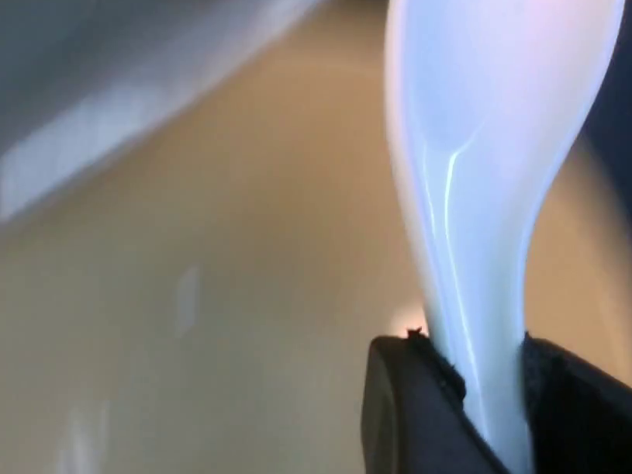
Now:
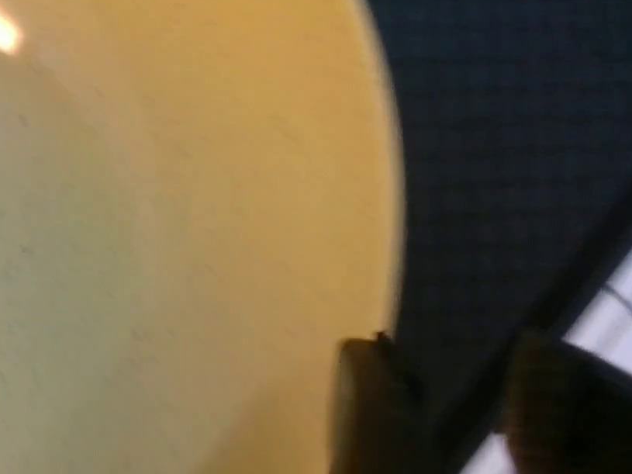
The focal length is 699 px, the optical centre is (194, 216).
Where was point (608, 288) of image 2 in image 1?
out of view
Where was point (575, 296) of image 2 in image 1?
out of view
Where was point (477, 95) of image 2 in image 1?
out of view
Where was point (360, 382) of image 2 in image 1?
on the gripper
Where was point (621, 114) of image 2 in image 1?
out of view
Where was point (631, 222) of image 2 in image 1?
out of view
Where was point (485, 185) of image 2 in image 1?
out of view
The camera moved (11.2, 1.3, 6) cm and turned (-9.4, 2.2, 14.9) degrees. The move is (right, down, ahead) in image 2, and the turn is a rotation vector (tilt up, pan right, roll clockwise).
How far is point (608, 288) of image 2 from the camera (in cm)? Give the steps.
In image 1: out of view, so can't triangulate
Depth: about 25.7 cm
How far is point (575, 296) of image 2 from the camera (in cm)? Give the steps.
In image 1: out of view, so can't triangulate
Depth: about 25.4 cm
